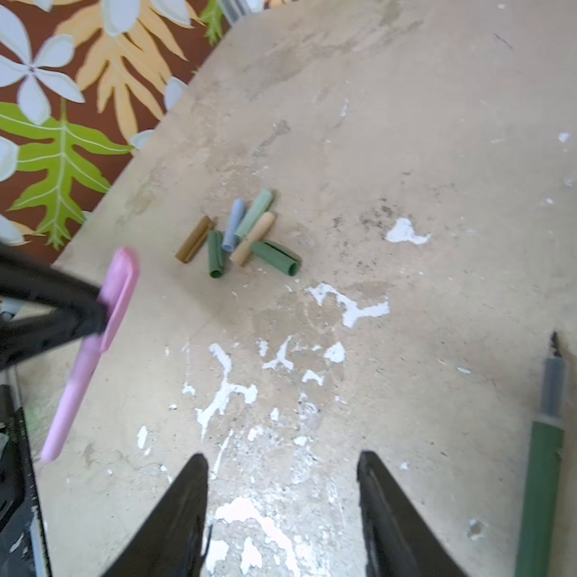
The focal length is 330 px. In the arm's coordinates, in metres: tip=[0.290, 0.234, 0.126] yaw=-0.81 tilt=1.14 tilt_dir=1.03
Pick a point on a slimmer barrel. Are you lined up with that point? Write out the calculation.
Slimmer barrel: pixel (71, 399)
Spot straight below the gripper: (382, 495)
Error right in the image ~ -0.145 m
Error up in the image ~ 0.044 m
Image right, in the arm's axes = (cos(yaw), sin(yaw)) = (cos(-0.81), sin(-0.81)) = (0.689, -0.724)
Image up, in the arm's axes = (-sin(yaw), cos(yaw)) = (0.724, 0.689)
Move = error right * image right + error up * image up = -0.145 * (0.689, -0.724) + 0.044 * (0.724, 0.689) = (-0.068, 0.135) m
Goal = tip + move = (0.290, 0.234) + (-0.068, 0.135) = (0.222, 0.369) m
Length of the move = sqrt((-0.068)**2 + 0.135**2) = 0.151 m
Lined up (within 0.02 m)? 0.151 >= 0.02, so no
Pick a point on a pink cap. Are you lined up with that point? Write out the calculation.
Pink cap: pixel (120, 279)
Spot straight below the gripper: (382, 495)
Error right in the image ~ -0.085 m
Error up in the image ~ 0.086 m
Image right, in the arm's axes = (cos(yaw), sin(yaw)) = (cos(-0.81), sin(-0.81)) = (0.689, -0.724)
Image up, in the arm's axes = (-sin(yaw), cos(yaw)) = (0.724, 0.689)
Move = error right * image right + error up * image up = -0.085 * (0.689, -0.724) + 0.086 * (0.724, 0.689) = (0.004, 0.121) m
Goal = tip + move = (0.290, 0.234) + (0.004, 0.121) = (0.294, 0.355) m
Length of the move = sqrt(0.004**2 + 0.121**2) = 0.121 m
Lined up (within 0.02 m)? 0.121 >= 0.02, so no
